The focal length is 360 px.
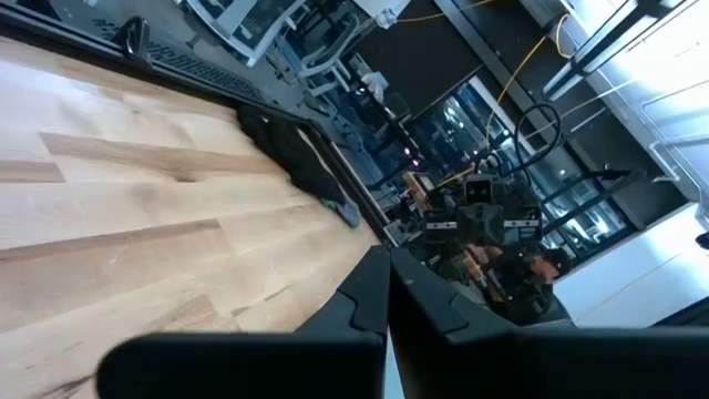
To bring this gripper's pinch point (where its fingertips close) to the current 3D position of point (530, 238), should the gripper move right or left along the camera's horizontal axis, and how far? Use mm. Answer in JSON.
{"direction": "right", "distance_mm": 257}

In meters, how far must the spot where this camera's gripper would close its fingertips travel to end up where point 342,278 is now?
0.379

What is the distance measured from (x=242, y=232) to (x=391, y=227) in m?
0.456

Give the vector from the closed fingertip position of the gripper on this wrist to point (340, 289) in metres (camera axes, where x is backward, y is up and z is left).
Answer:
(0.035, 0.001, 0.014)

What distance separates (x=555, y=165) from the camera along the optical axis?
2900mm

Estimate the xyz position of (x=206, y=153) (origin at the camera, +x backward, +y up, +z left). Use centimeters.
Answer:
(-40.3, 5.6, 17.0)

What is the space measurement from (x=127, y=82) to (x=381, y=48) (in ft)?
6.869

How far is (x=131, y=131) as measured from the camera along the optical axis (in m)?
0.324

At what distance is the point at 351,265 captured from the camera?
52.8 cm

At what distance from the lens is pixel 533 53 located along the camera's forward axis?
2.869 meters

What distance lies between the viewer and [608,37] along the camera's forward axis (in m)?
2.271

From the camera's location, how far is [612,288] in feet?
9.042

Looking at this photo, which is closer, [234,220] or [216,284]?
[216,284]

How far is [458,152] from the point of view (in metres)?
2.833

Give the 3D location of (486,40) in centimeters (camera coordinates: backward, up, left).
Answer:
(-294.0, 134.0, -106.8)

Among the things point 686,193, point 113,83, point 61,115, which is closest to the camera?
point 61,115

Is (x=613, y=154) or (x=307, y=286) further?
(x=613, y=154)

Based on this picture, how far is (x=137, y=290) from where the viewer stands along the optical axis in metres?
0.233

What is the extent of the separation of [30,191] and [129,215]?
0.193ft

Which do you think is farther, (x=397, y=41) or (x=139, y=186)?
(x=397, y=41)

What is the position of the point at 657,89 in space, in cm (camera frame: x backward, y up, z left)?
(-266.7, 85.5, -225.6)

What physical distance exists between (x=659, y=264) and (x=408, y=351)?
3.490m

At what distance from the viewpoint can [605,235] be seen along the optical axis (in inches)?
111.44

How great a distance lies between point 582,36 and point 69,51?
3377 mm

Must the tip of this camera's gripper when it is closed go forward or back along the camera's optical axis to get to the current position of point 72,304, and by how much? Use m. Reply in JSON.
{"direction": "forward", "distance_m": 0.087}

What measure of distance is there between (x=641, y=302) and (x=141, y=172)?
3428 mm

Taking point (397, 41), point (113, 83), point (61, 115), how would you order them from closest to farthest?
point (61, 115)
point (113, 83)
point (397, 41)
